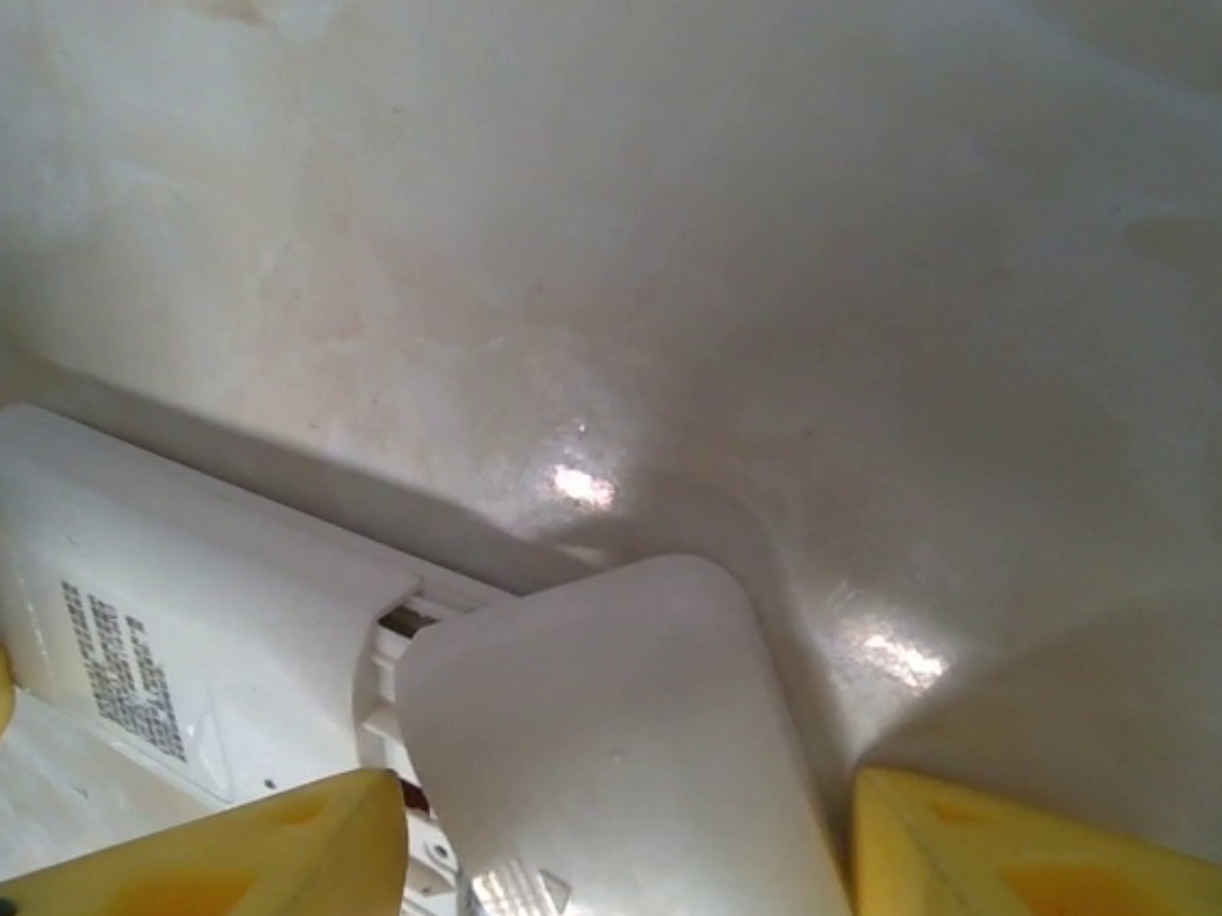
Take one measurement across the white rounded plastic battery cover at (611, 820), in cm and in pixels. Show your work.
Actual size ≈ 3.7 cm
Edges: (464, 867), (801, 761)
Size in pixels = √((801 - 464)² + (867 - 761)²) = 353 px
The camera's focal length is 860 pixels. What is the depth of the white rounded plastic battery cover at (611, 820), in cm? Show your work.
Depth = focal length · actual size / size in pixels = 860 · 3.7 / 353 = 9.0 cm
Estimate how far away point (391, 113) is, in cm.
8.7
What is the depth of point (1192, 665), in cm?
7.1
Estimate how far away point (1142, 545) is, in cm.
6.9
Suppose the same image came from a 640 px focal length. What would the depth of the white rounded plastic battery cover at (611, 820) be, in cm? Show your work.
Depth = focal length · actual size / size in pixels = 640 · 3.7 / 353 = 6.7 cm
